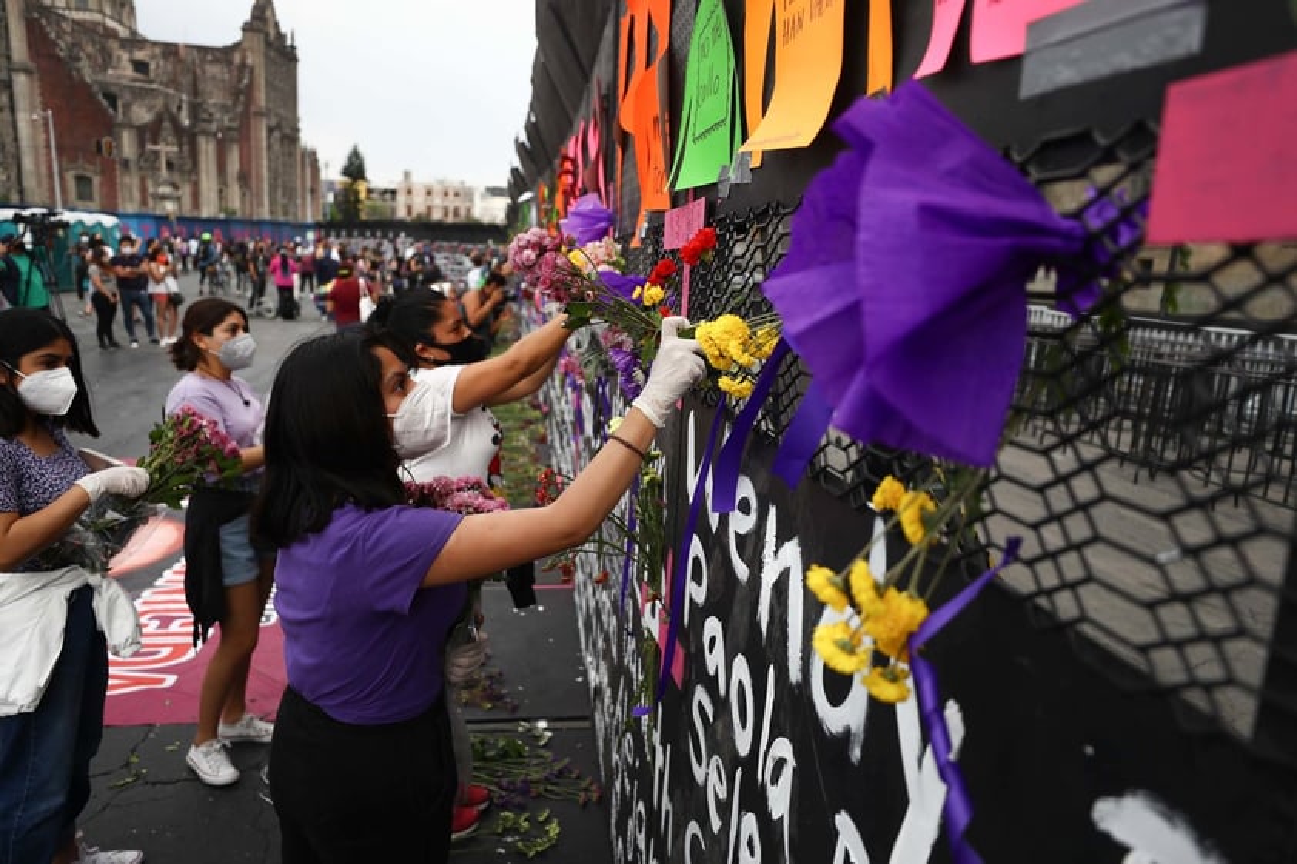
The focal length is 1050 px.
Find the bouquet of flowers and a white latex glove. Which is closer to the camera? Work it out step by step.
Bouquet of flowers: at (167, 487), depth ≈ 195.4 cm
White latex glove: at (670, 373), depth ≈ 111.6 cm
Depths: 111.6 < 195.4
Closer to the camera: white latex glove
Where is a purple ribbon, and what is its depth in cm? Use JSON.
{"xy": [683, 561], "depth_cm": 117.4}
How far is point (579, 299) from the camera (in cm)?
132.0
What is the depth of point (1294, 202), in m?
0.484
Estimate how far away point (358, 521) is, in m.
1.250
